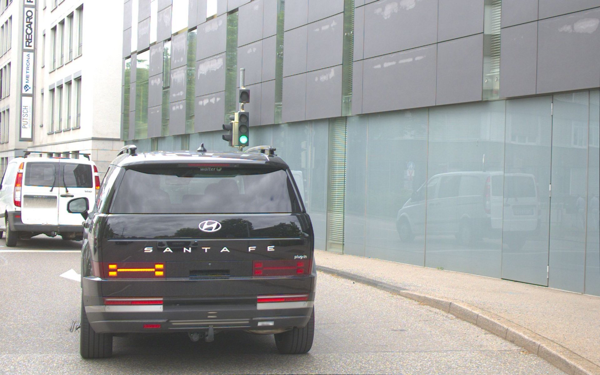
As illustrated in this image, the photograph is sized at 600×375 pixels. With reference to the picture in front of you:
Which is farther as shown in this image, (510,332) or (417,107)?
(417,107)

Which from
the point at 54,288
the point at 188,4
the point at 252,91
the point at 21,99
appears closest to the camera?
the point at 54,288

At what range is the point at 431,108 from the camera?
18.8 meters

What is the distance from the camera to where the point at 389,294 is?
14101 mm

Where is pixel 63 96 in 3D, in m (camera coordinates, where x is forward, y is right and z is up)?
(60.31, -13.18, 4.89)

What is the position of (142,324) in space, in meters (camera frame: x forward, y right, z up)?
(7.53, -1.09, -0.99)

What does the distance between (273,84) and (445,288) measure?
12660mm

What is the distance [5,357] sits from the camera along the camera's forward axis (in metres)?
8.91

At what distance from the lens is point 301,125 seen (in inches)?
984

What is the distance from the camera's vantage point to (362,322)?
11.4 metres

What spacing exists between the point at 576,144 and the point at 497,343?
5.83 m

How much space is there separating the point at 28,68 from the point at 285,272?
69761mm

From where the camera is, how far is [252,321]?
7741 mm

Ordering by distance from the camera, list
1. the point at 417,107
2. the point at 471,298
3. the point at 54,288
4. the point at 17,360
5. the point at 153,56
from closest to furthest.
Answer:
1. the point at 17,360
2. the point at 471,298
3. the point at 54,288
4. the point at 417,107
5. the point at 153,56

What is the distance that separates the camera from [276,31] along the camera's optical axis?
2620cm

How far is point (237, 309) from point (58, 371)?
1.61 m

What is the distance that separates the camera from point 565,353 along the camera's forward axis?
8618 millimetres

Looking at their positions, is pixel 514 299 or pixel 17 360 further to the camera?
pixel 514 299

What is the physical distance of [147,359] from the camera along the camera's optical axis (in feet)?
27.4

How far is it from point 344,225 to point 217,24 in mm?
10629

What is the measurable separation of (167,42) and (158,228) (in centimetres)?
2969

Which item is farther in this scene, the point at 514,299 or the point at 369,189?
the point at 369,189

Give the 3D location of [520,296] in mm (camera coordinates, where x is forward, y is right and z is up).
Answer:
(14021, 2908, -1468)
